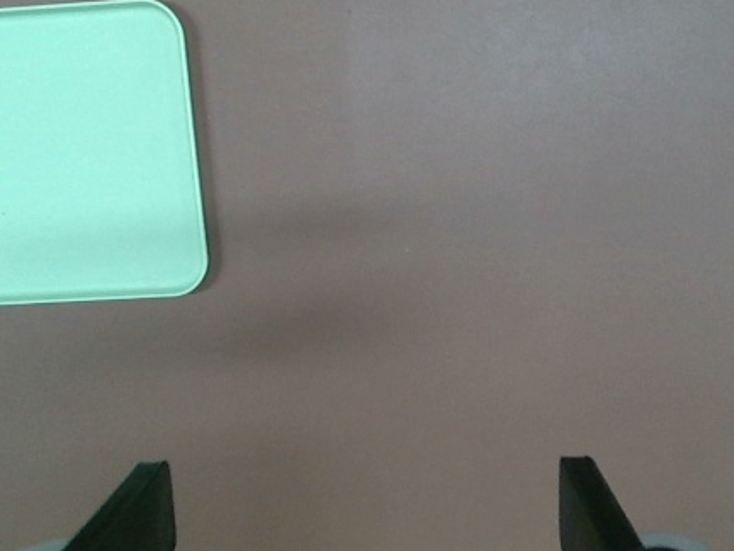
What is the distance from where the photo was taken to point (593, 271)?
589mm

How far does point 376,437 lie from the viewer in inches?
25.46

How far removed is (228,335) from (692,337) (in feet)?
1.423

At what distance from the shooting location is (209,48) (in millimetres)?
577

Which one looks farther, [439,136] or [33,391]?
[33,391]

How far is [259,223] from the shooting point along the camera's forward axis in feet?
2.000

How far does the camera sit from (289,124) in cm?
58.6

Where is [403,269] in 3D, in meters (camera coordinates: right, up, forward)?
(0.034, 0.006, 0.606)

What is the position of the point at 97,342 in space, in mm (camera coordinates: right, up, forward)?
(-257, -63, 652)

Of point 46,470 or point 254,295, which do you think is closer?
point 254,295

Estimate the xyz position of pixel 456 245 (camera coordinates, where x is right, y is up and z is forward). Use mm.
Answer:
(82, 27, 596)

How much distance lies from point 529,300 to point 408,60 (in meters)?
0.242

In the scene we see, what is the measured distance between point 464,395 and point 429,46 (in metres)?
0.322

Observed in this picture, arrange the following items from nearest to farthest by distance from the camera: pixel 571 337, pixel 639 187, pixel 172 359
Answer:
pixel 639 187 → pixel 571 337 → pixel 172 359

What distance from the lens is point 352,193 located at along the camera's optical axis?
59.5cm

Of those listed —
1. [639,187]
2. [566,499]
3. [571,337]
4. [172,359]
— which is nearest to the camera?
[566,499]

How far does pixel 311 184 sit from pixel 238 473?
11.64 inches

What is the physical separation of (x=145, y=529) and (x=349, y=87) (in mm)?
485

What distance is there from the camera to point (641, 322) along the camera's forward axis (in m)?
0.596

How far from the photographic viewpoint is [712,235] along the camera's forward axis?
1.874 feet

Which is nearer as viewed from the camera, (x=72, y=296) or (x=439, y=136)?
(x=439, y=136)

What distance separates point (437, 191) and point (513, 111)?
9.8 centimetres

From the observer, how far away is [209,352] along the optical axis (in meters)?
0.643
